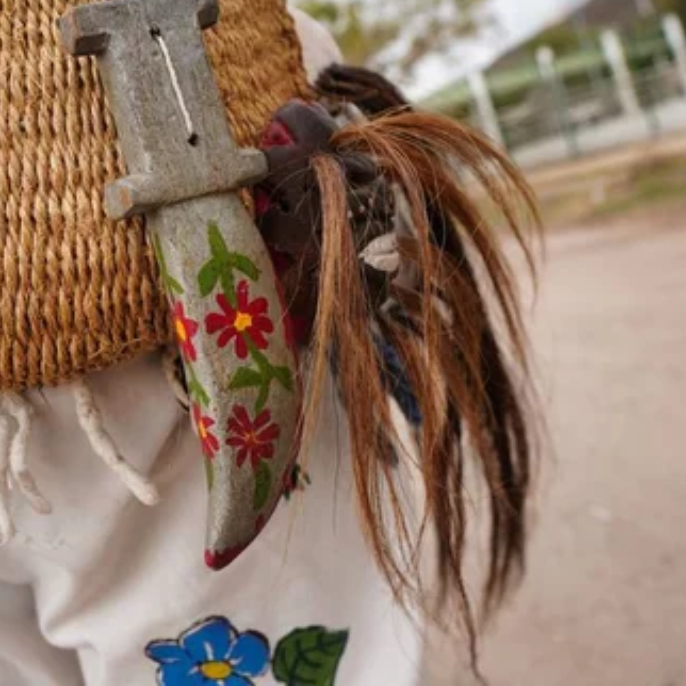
How far is the animal hair tassel at column 412, row 324 from me, looking through this camera? Answer in cm. 61.4 cm
Find the distance between the white embroidered pant at column 69, row 565 and the camera. Answer in cm. 66.4 cm
Please tell me the depth of pixel column 518, row 403 as seen from the camera. Answer in cm. 72.7 cm
Check: pixel column 20, row 167 nearer than 40 cm to camera? Answer yes or no. no
Let me know the depth of pixel column 388, row 324. Answer in cm. 60.1 cm
